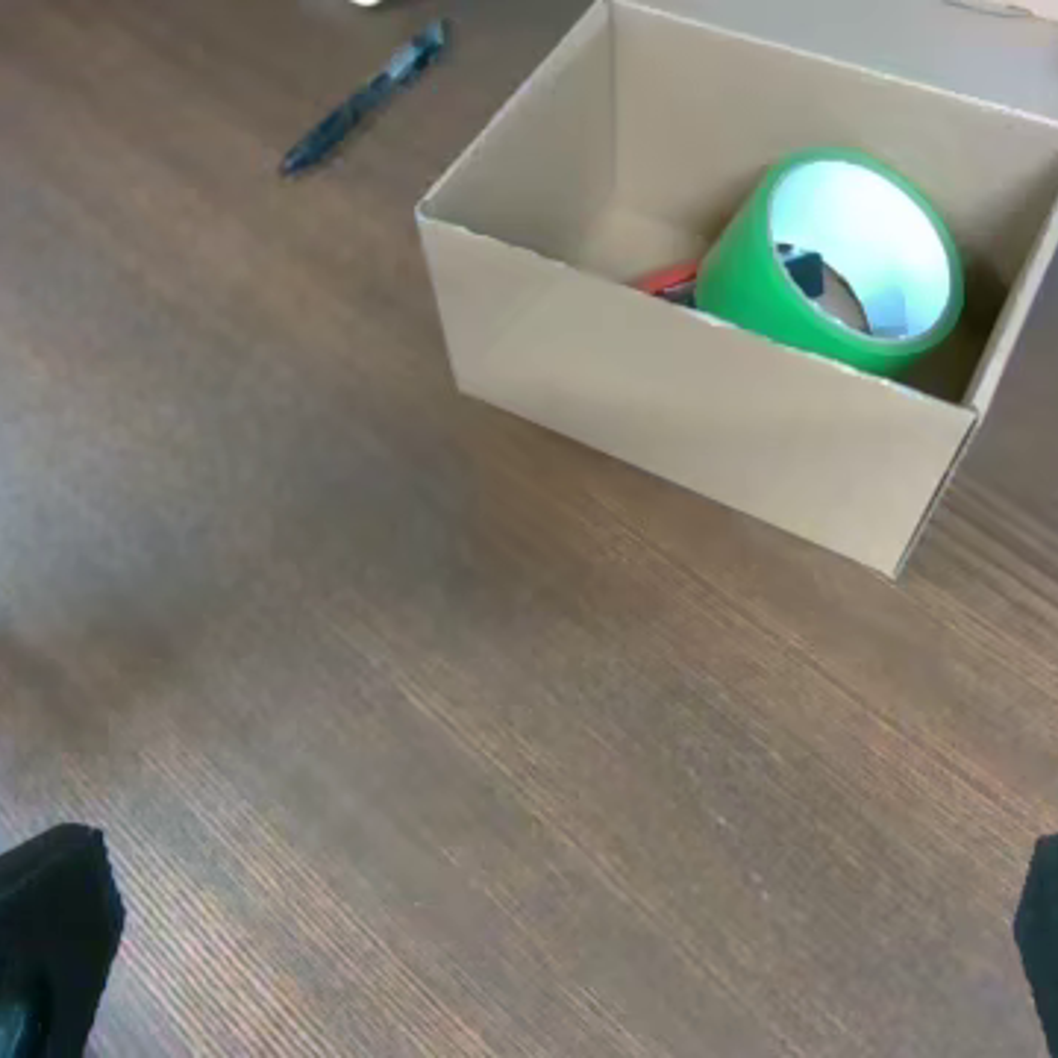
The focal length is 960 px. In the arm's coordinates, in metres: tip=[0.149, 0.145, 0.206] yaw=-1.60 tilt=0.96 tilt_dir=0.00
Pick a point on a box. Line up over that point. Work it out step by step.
Box: pixel (686, 86)
Where the gripper would land: (602, 1015)
Error right in the image ≈ 0.040 m
Error up in the image ≈ 0.344 m
Image right, in the arm's axes = (cos(yaw), sin(yaw)) = (cos(-1.60), sin(-1.60)) = (-0.029, -1.000)
Image up, in the arm's axes = (-sin(yaw), cos(yaw)) = (1.000, -0.029)
Move = error right × image right + error up × image up = 0.040 × (-0.029, -1.000) + 0.344 × (1.000, -0.029) = (0.343, -0.050) m
Target = tip + move = (0.149, 0.145) + (0.343, -0.050) = (0.492, 0.095) m
Length of the move = √(0.343² + (-0.050)²) = 0.347 m
Lined up already (within 0.02 m)? 0.347 ≥ 0.02, so no
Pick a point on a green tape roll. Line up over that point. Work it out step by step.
Green tape roll: pixel (836, 207)
Where the gripper would land: (602, 1015)
Error right in the image ≈ 0.093 m
Error up in the image ≈ 0.274 m
Image right, in the arm's axes = (cos(yaw), sin(yaw)) = (cos(-1.60), sin(-1.60)) = (-0.029, -1.000)
Image up, in the arm's axes = (-sin(yaw), cos(yaw)) = (1.000, -0.029)
Move = error right × image right + error up × image up = 0.093 × (-0.029, -1.000) + 0.274 × (1.000, -0.029) = (0.271, -0.101) m
Target = tip + move = (0.149, 0.145) + (0.271, -0.101) = (0.420, 0.044) m
Length of the move = √(0.271² + (-0.101)²) = 0.289 m
Lined up already (within 0.02 m)? 0.289 ≥ 0.02, so no
